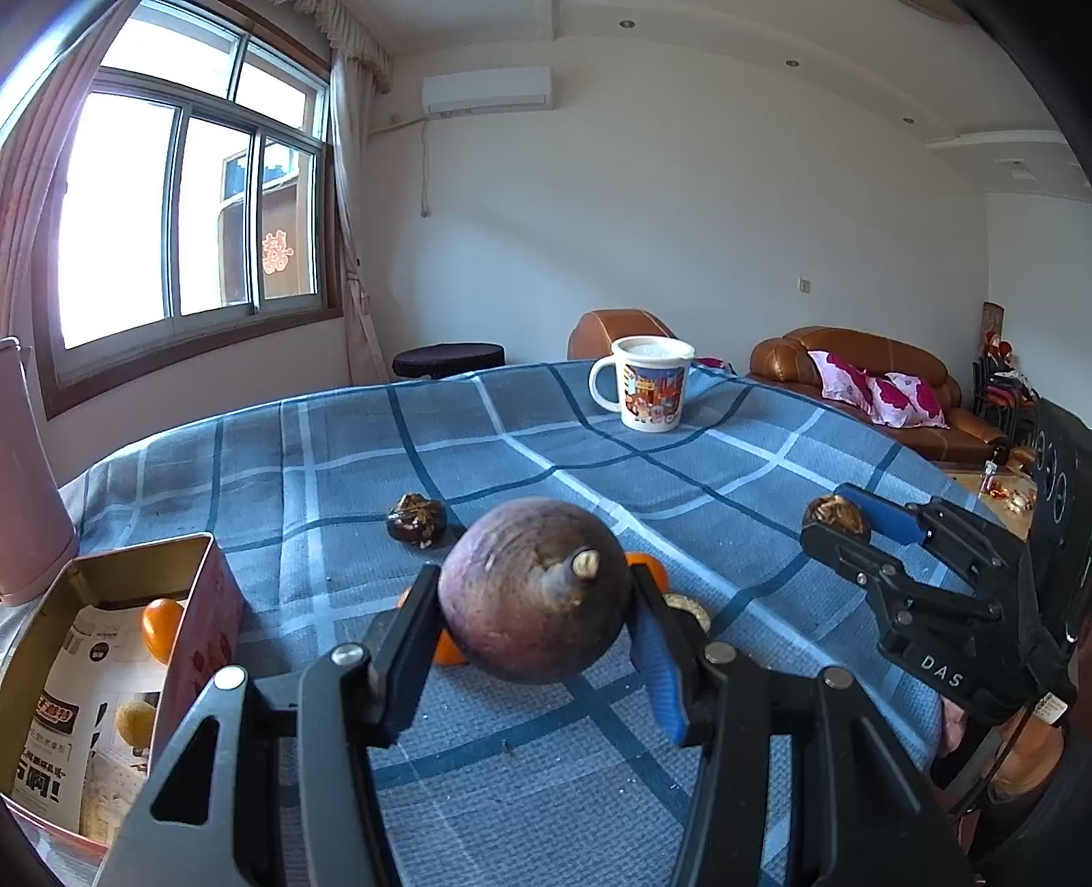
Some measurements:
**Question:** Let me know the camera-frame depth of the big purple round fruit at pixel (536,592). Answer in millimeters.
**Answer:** 88 mm.

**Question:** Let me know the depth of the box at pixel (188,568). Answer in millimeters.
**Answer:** 191 mm.

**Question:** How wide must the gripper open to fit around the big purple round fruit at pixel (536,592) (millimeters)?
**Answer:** 47 mm.

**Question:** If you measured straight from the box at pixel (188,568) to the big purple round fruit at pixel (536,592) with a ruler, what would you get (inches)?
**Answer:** 9.7 in.

